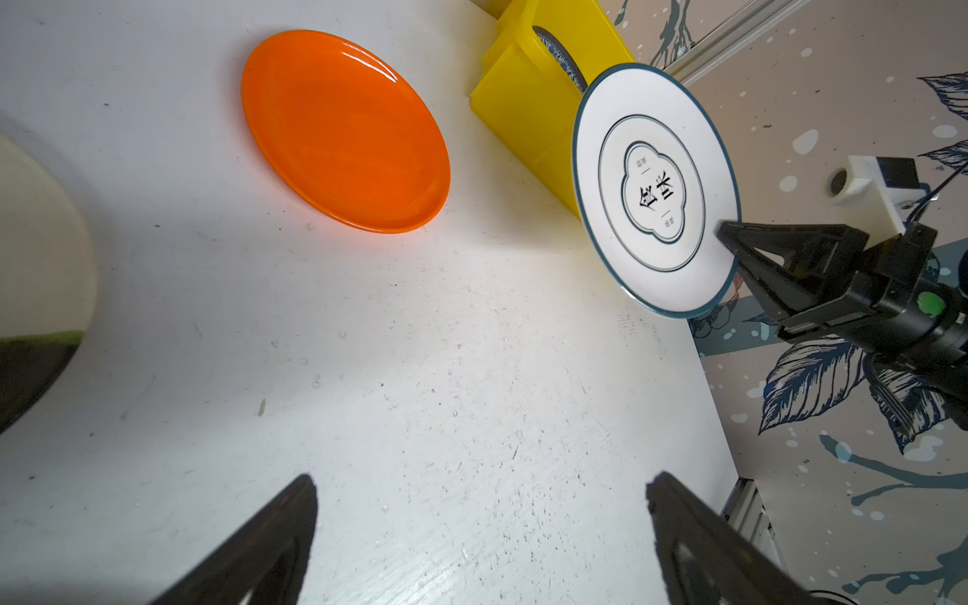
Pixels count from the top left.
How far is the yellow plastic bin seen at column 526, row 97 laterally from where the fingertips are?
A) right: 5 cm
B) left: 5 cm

A

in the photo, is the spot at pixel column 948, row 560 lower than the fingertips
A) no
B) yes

B

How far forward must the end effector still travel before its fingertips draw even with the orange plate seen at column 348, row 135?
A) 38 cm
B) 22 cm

B

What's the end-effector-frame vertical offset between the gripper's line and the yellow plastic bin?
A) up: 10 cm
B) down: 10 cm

A

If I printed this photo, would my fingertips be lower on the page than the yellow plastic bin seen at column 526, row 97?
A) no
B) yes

B

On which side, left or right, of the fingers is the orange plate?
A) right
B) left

B

